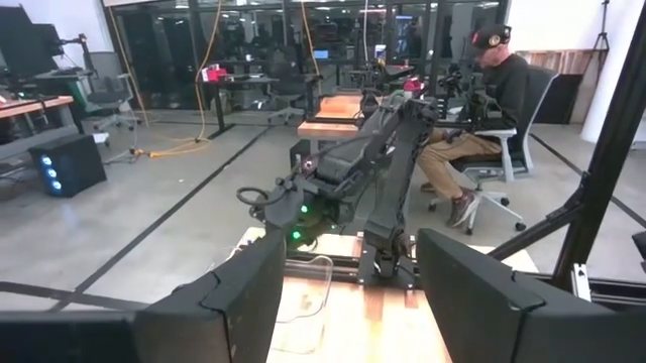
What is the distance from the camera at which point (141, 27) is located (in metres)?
4.993

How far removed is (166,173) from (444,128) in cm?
309.3

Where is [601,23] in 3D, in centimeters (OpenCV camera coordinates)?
(340.0, -198.9, 398.9)

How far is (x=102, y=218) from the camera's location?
9.304 ft

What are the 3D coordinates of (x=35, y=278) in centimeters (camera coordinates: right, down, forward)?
(-188.8, 61.3, 211.1)

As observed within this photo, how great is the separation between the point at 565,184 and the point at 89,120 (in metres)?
6.358

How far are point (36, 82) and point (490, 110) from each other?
429.5 centimetres

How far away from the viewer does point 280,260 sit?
9.4 cm

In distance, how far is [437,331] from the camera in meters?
0.638

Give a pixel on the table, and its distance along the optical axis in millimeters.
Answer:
(341, 107), 2414 millimeters

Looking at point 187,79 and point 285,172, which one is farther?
point 187,79

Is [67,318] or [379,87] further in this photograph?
[379,87]

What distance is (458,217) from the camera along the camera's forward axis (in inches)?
91.60

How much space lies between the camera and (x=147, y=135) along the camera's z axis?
5.153 meters

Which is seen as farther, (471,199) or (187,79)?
(187,79)

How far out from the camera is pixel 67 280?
6.848 ft

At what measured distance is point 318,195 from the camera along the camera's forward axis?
483 mm

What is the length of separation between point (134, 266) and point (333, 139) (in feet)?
5.243
